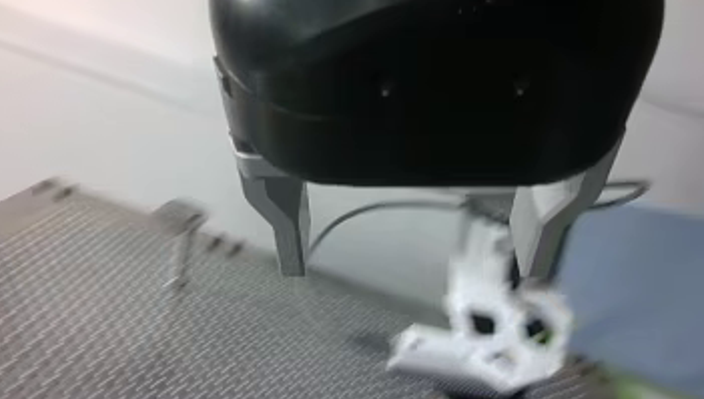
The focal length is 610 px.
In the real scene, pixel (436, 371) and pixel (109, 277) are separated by 46.8 cm, point to point.
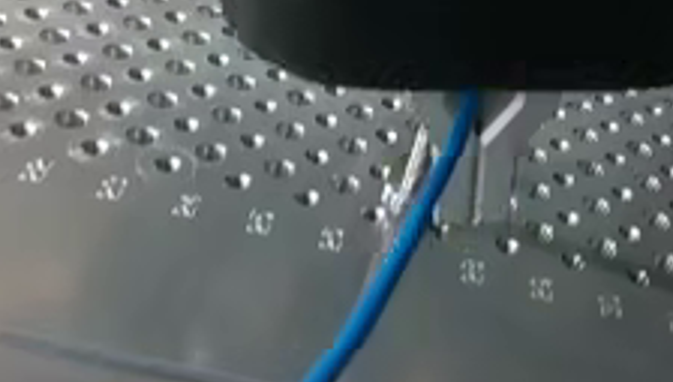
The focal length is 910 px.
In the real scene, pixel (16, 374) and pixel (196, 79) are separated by 12.5 cm, point to point.
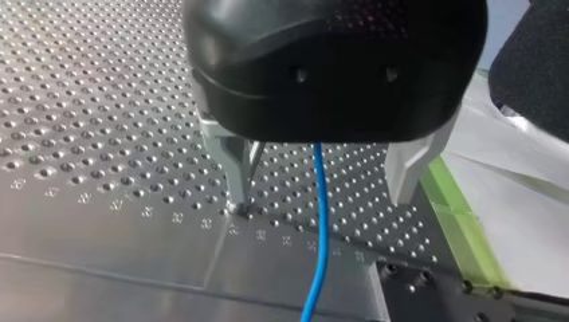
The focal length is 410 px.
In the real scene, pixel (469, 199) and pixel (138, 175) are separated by 33.7 cm, point to point.
